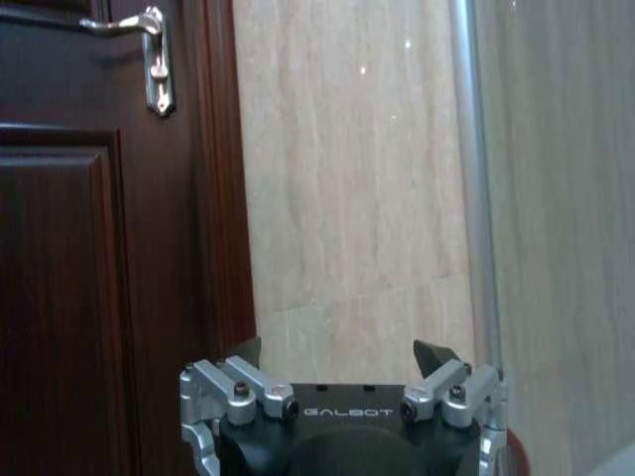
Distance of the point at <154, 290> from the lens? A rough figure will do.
roughly 575 millimeters
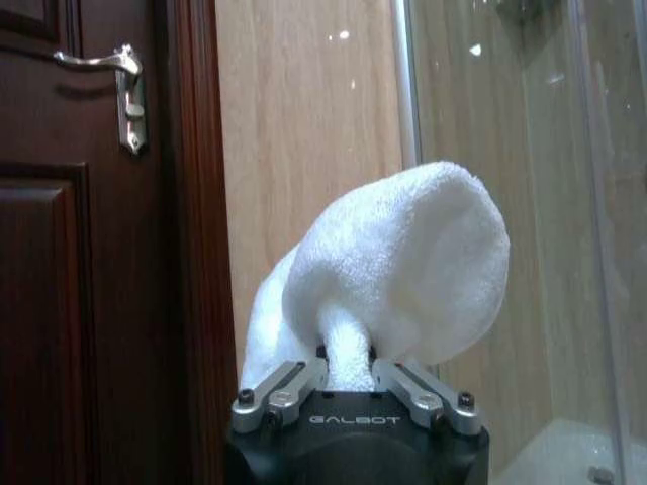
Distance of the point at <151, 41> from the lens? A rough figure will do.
roughly 623 millimeters
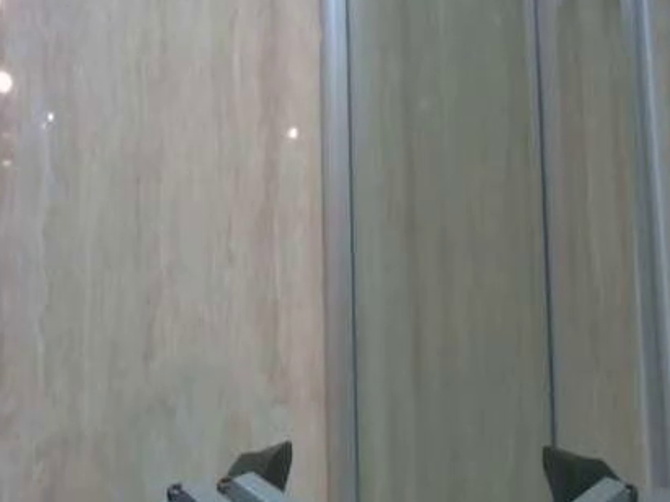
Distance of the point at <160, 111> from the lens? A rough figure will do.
roughly 717 millimeters
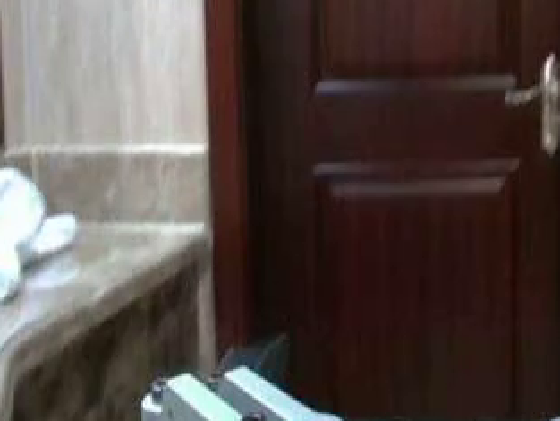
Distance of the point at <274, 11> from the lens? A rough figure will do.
roughly 1275 millimeters
